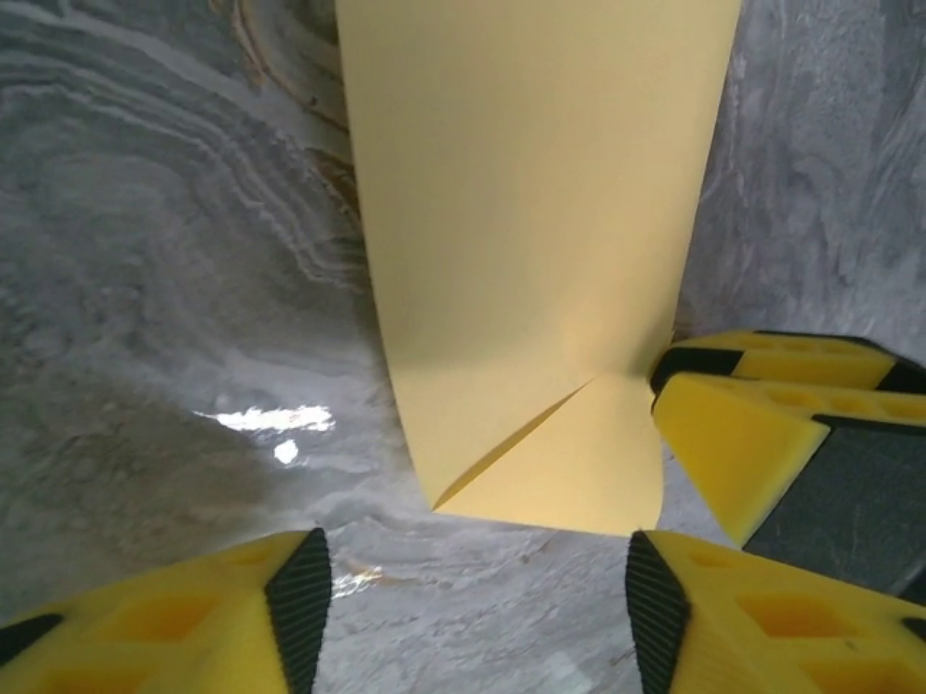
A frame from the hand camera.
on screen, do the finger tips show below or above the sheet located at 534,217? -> Below
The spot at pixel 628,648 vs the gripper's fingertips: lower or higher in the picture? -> Lower
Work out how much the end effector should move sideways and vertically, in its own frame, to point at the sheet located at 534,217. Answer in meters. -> Right 0.011m and up 0.046m
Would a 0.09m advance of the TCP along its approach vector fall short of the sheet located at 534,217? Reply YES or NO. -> NO
